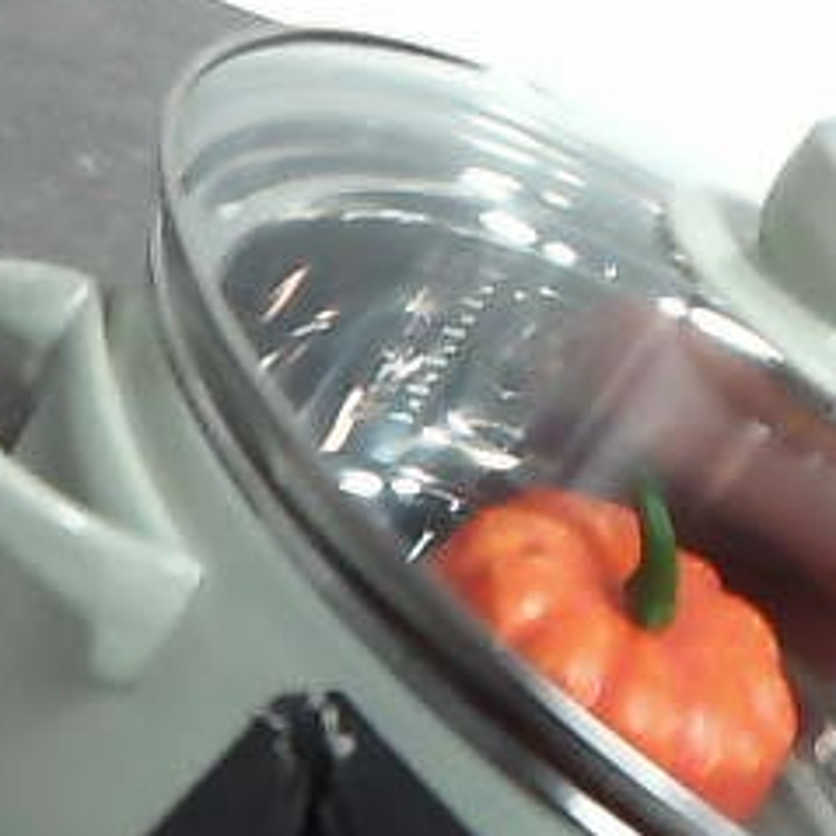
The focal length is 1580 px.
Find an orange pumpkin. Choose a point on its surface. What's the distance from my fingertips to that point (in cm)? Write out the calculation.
Where the fingertips would meet: pixel (309, 745), depth ≈ 13.3 cm
Orange pumpkin: pixel (676, 659), depth ≈ 29.7 cm
Ahead = object depth − fingertip depth = 29.7 − 13.3 = 16.4 cm
Right of the fingertips ≈ 6.9 cm
Down from the fingertips ≈ 1.7 cm
Distance = √(ahead² + right² + down²) = √(16.4² + 6.9² + 1.7²) = 17.9 cm
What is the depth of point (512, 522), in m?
0.31
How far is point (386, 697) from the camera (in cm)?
20.4
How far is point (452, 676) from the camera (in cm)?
20.1
